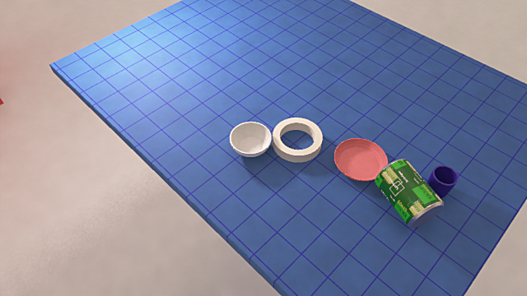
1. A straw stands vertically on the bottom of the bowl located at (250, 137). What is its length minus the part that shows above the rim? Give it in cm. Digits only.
3.0
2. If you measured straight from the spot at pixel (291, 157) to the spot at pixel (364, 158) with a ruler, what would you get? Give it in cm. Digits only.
15.4
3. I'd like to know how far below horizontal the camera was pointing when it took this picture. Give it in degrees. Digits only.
52
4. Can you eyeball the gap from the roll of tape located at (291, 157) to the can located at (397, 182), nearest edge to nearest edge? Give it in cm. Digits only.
13.0
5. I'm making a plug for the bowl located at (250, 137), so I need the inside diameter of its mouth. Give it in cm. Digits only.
8.2
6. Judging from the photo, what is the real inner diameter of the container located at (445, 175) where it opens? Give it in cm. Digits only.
4.1
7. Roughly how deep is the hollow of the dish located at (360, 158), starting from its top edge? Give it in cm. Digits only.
1.6
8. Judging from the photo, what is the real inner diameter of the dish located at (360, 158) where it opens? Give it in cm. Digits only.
10.6
